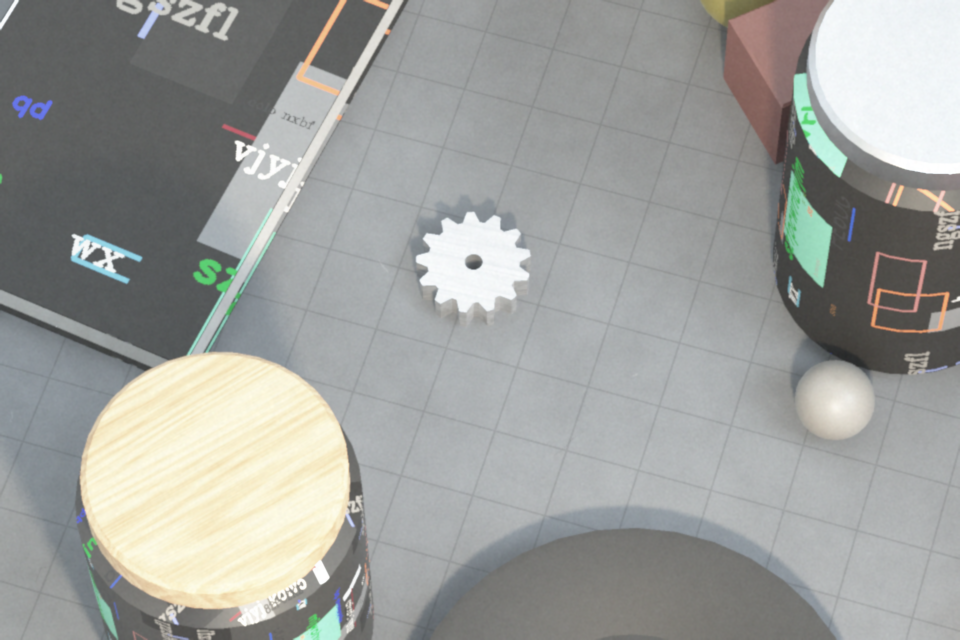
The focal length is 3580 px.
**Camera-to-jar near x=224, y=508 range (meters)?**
1.09 m

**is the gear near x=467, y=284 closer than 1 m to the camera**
no

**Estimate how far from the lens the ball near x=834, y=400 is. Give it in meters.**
1.21 m

